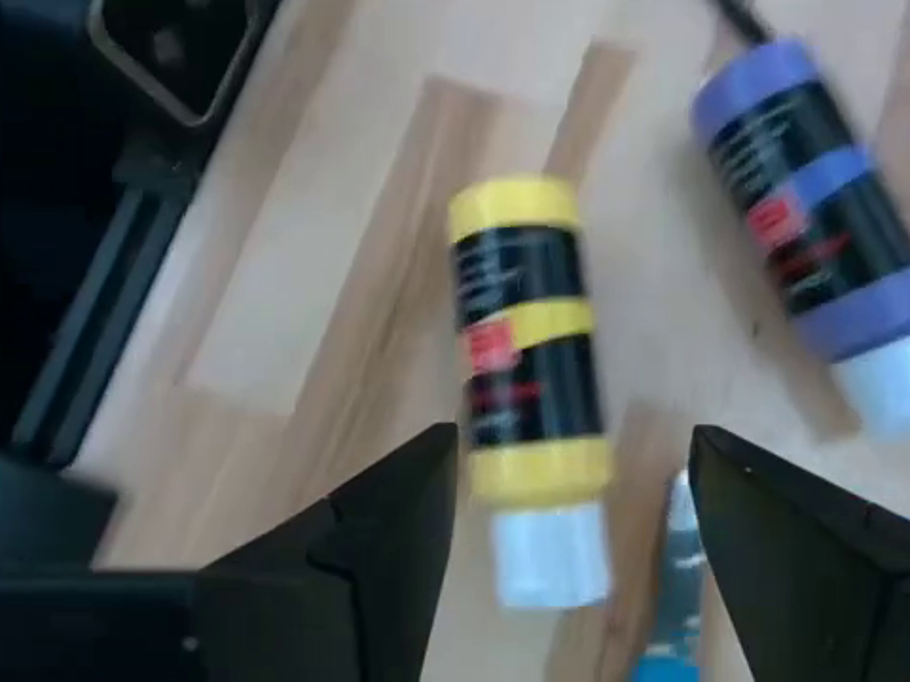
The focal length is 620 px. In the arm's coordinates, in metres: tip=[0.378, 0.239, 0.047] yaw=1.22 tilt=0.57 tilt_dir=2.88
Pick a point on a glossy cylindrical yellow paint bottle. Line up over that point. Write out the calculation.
Glossy cylindrical yellow paint bottle: at (537, 434)
Going straight down, the gripper lands at: (572, 454)
Gap right in the picture ≈ -0.008 m
Gap up in the picture ≈ 0.005 m
Picture right, in the arm's axes = (cos(yaw), sin(yaw)) = (cos(1.22), sin(1.22)) = (0.344, 0.939)
Picture up, in the arm's axes = (-sin(yaw), cos(yaw)) = (-0.939, 0.344)
Move = gap right * picture right + gap up * picture up = -0.008 * (0.344, 0.939) + 0.005 * (-0.939, 0.344) = (-0.007, -0.006) m
Target = tip + move = (0.378, 0.239) + (-0.007, -0.006) = (0.371, 0.233) m
Distance to move = sqrt((-0.007)^2 + (-0.006)^2) = 0.009 m
Lined up before moving (within 0.02 m)? 0.009 < 0.02, so yes
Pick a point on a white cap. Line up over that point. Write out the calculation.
White cap: at (548, 540)
Going straight down, the gripper lands at: (572, 454)
Gap right in the picture ≈ -0.006 m
Gap up in the picture ≈ -0.019 m
Picture right, in the arm's axes = (cos(yaw), sin(yaw)) = (cos(1.22), sin(1.22)) = (0.344, 0.939)
Picture up, in the arm's axes = (-sin(yaw), cos(yaw)) = (-0.939, 0.344)
Move = gap right * picture right + gap up * picture up = -0.006 * (0.344, 0.939) + (-0.019) * (-0.939, 0.344) = (0.016, -0.012) m
Target = tip + move = (0.378, 0.239) + (0.016, -0.012) = (0.394, 0.227) m
Distance to move = sqrt(0.016^2 + (-0.012)^2) = 0.02000 m
Lined up before moving (within 0.02 m)? 0.02000 >= 0.02, so no
